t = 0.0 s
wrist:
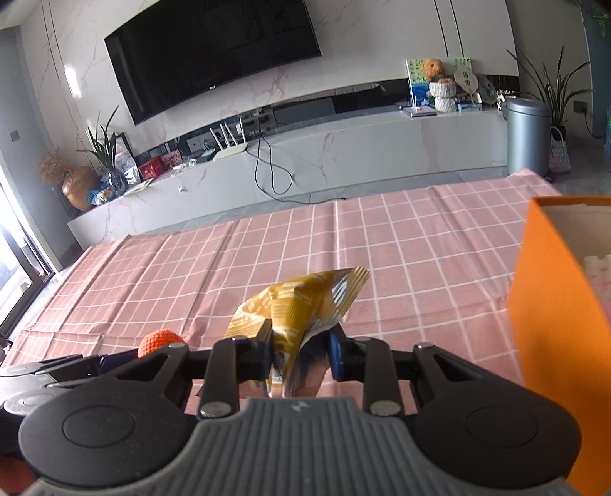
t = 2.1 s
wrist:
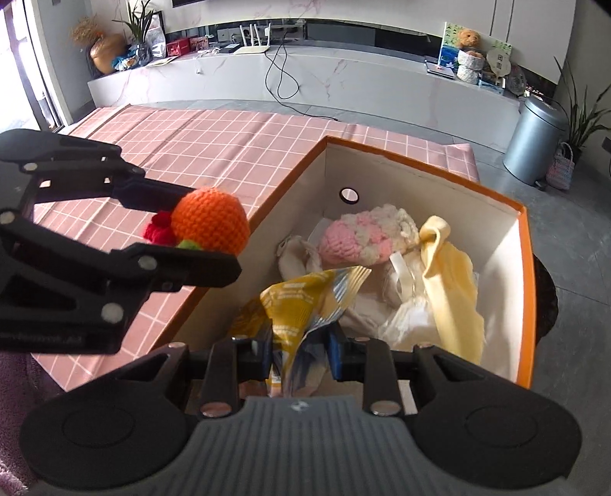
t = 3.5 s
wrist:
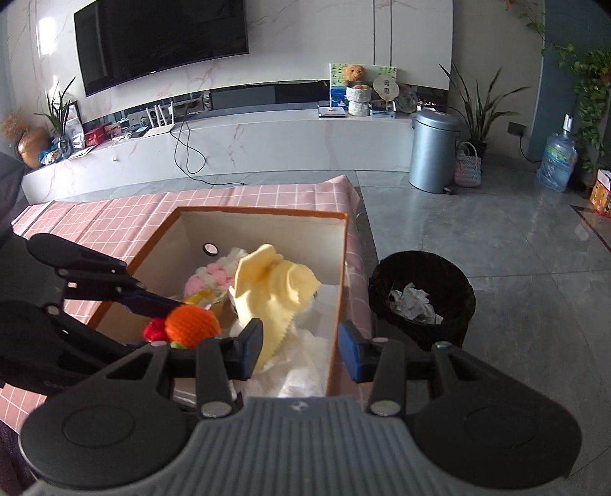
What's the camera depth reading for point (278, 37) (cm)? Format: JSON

{"value_cm": 130.1}

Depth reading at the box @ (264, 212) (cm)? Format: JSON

{"value_cm": 32.5}

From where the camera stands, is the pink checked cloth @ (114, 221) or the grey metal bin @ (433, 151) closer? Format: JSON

{"value": "pink checked cloth"}

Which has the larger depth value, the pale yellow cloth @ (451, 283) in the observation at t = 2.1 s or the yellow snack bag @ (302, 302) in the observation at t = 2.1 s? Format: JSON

{"value": "pale yellow cloth"}

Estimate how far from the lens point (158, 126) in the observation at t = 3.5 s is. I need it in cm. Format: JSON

{"value_cm": 154.9}

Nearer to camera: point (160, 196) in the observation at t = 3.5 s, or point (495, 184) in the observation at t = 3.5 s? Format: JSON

{"value": "point (160, 196) in the observation at t = 3.5 s"}

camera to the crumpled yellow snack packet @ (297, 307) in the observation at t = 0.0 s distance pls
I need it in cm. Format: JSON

{"value_cm": 13.5}

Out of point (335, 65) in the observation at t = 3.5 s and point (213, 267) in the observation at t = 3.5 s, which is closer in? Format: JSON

{"value": "point (213, 267) in the observation at t = 3.5 s"}

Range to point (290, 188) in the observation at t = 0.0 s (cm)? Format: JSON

{"value_cm": 149.5}

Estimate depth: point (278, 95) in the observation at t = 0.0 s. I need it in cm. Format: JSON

{"value_cm": 143.4}

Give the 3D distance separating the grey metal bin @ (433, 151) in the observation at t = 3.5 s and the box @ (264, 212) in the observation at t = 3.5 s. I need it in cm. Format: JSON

{"value_cm": 121.6}

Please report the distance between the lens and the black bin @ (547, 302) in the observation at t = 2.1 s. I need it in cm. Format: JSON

{"value_cm": 46.8}

